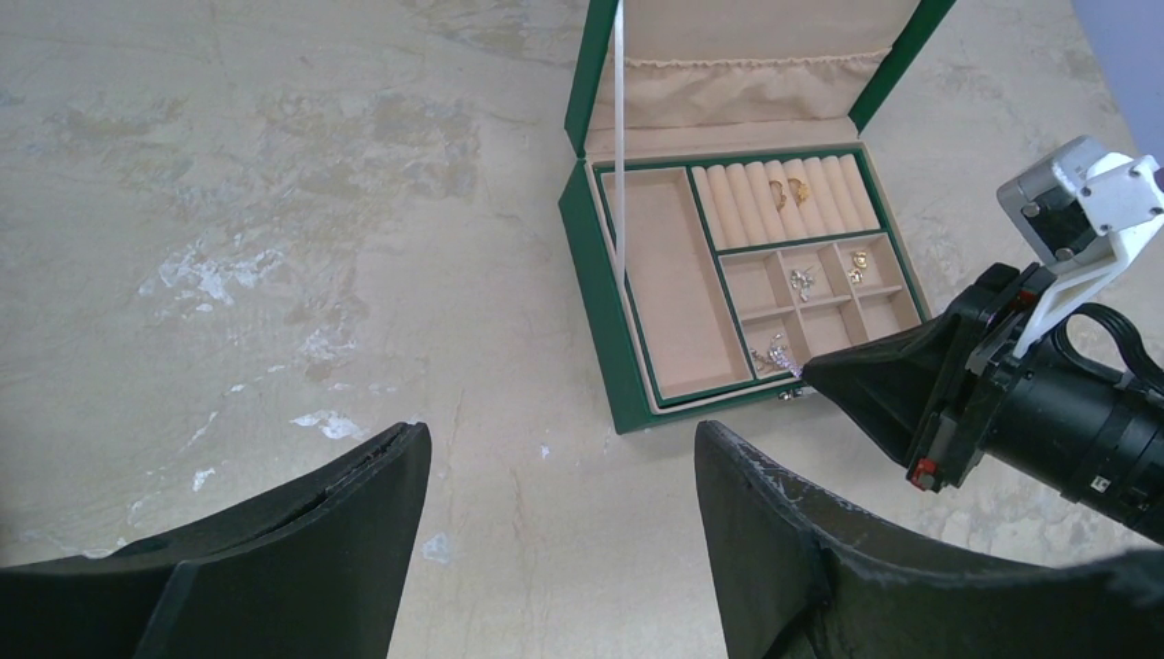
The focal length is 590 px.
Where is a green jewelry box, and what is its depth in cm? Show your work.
Pixel: (769, 280)
Opposite edges: (563, 216), (891, 216)
Size in pixels = 891 - 563 = 328 px
Real size ≈ 23.8 cm
Distance = focal length · real size / size in pixels = 590 · 23.8 / 328 = 42.8 cm
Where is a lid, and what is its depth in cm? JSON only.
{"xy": [781, 65], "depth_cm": 37.7}
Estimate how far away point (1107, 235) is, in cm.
20.9
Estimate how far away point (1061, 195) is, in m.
0.209
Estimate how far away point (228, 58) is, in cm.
39.0
